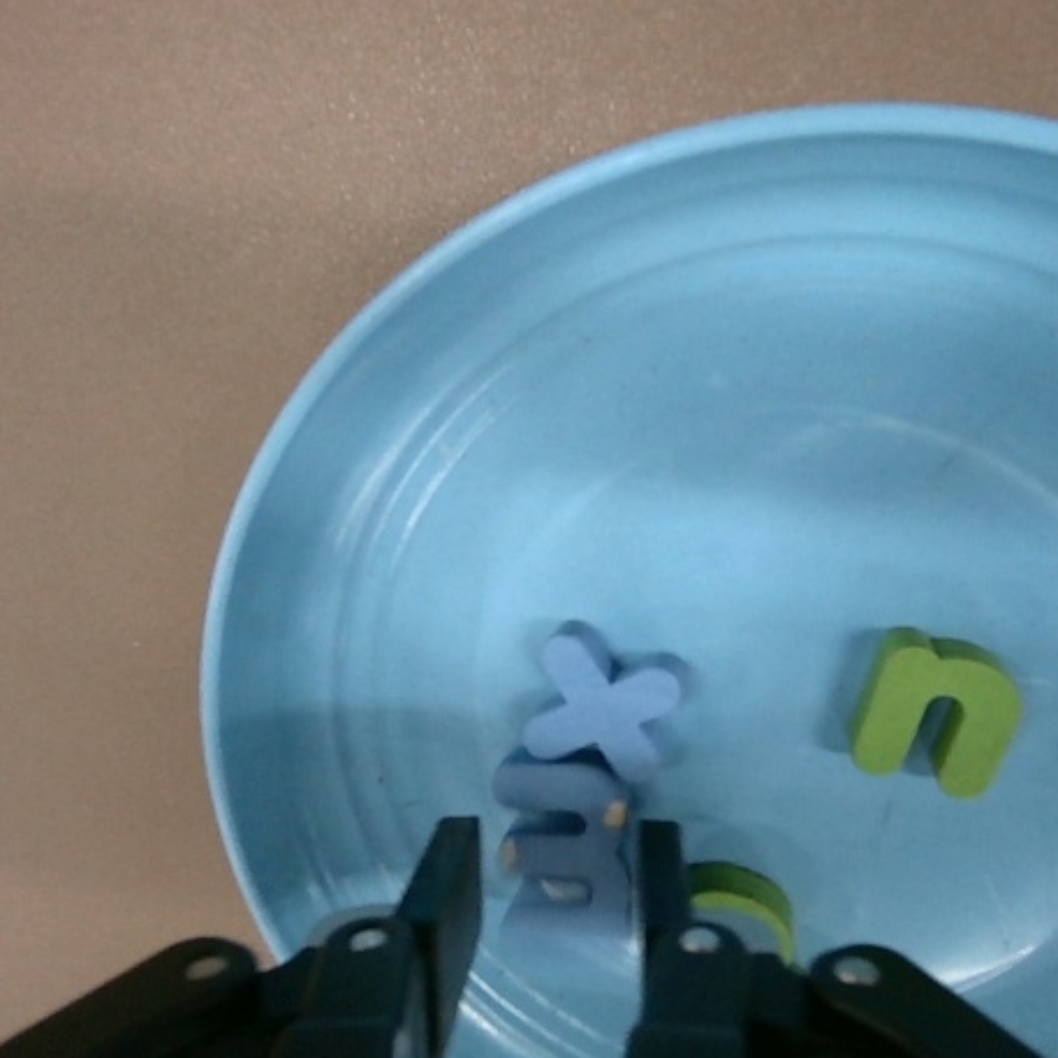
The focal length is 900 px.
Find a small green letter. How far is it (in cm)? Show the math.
Location: (920, 670)
Edges: (864, 689), (1011, 738)
Size in pixels = sqrt((1011 - 864)^2 + (738 - 689)^2) = 155 px
Real size ≈ 2.4 cm
Depth = focal length * real size / size in pixels = 900 * 2.4 / 155 = 13.9 cm
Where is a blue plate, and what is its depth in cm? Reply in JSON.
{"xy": [767, 392], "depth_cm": 14.0}
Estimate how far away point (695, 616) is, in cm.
15.3
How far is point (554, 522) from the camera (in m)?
0.151
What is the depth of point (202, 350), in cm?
15.7
